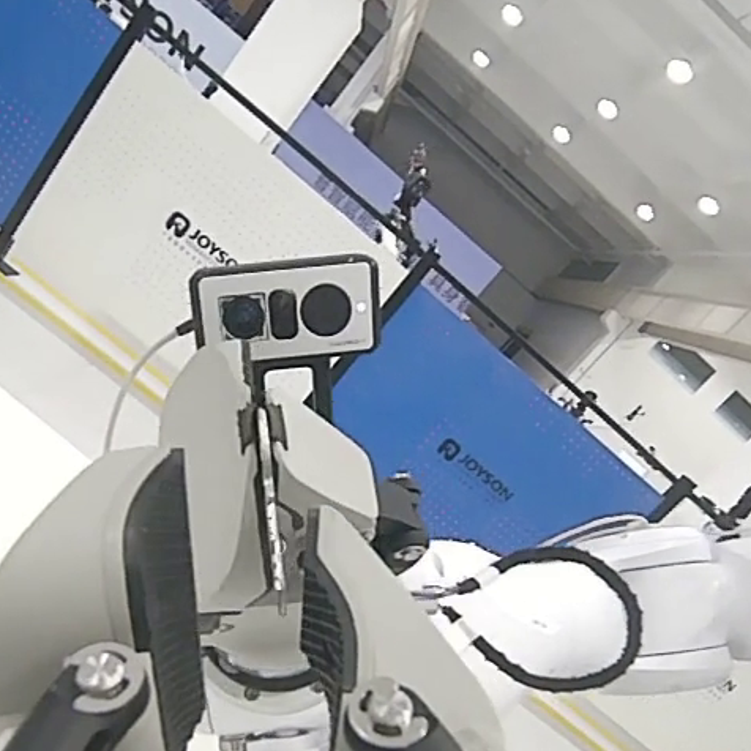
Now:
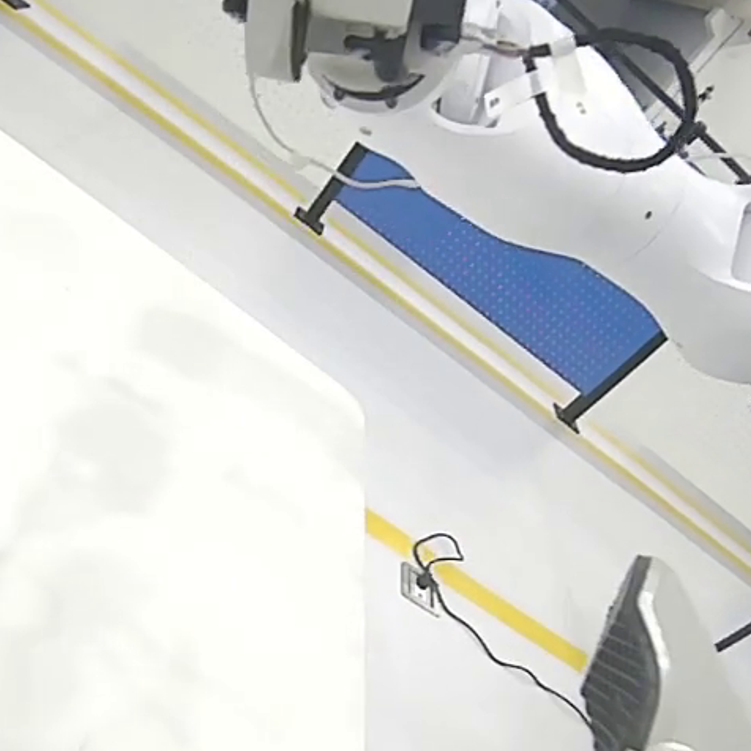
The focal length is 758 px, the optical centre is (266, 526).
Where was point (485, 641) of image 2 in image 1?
out of view
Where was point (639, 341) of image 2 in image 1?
hidden
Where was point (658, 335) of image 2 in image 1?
hidden
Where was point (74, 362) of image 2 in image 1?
hidden
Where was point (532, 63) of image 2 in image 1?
moved
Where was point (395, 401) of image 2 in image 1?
hidden
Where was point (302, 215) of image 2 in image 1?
hidden
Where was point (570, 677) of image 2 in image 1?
out of view
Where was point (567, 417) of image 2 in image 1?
hidden
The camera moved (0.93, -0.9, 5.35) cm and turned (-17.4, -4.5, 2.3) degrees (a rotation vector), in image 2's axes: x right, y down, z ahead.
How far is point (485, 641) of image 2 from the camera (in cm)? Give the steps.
Match in image 1: out of view, so can't triangulate
Depth by eye ≈ 197.5 cm
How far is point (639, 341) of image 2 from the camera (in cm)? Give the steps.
Match in image 1: hidden, so can't triangulate
Depth by eye ≈ 327.0 cm
